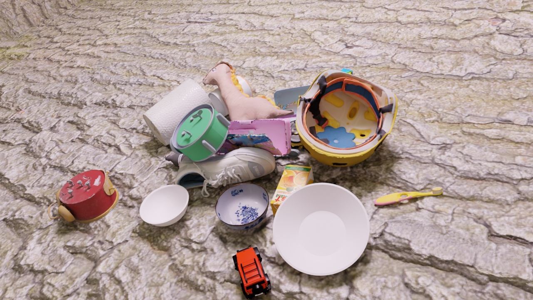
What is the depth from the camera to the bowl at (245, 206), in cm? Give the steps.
Opposite edges: (215, 206), (268, 206)
Physical size across the view ~ 10.9 cm
Size in pixels = 268 - 215 = 53 px
Focal length ~ 380 px
Depth = focal length * physical size / size in pixels = 380 * 10.9 / 53 = 78.2 cm
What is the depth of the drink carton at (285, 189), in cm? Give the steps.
Opposite edges: (270, 203), (311, 168)
Physical size across the view ~ 11.5 cm
Size in pixels = sqrt((311 - 270)**2 + (203 - 168)**2) = 54 px
Depth = focal length * physical size / size in pixels = 380 * 11.5 / 54 = 80.9 cm
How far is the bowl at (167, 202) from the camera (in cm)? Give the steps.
Opposite edges: (140, 205), (187, 205)
Physical size across the view ~ 10.5 cm
Size in pixels = 187 - 140 = 47 px
Depth = focal length * physical size / size in pixels = 380 * 10.5 / 47 = 84.9 cm
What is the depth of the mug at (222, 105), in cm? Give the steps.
Opposite edges: (213, 107), (249, 84)
Physical size across the view ~ 12.3 cm
Size in pixels = sqrt((249 - 213)**2 + (107 - 84)**2) = 43 px
Depth = focal length * physical size / size in pixels = 380 * 12.3 / 43 = 108.7 cm
